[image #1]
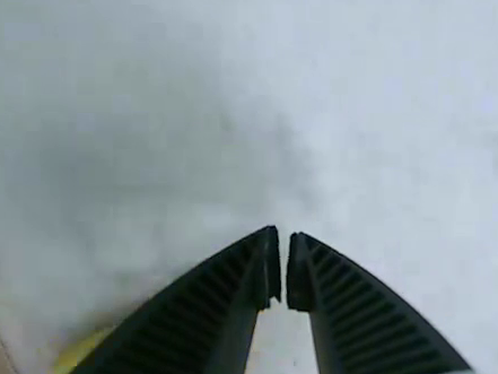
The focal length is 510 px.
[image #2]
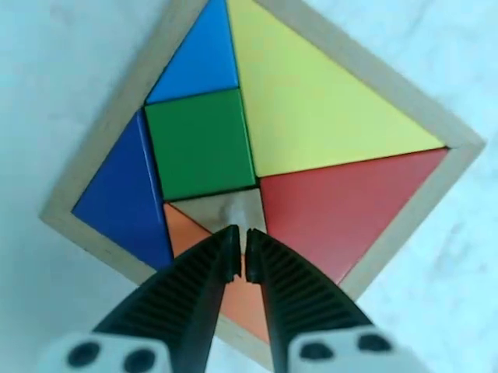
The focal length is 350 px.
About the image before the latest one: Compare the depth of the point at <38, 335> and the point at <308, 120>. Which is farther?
point at <38, 335>

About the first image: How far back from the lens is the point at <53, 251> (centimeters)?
15.3

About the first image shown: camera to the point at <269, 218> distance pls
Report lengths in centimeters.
13.9

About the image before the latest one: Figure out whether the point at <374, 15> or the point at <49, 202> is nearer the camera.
point at <374, 15>

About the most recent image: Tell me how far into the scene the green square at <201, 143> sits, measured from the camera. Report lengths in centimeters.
12.9

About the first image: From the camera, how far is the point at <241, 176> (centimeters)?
13.5

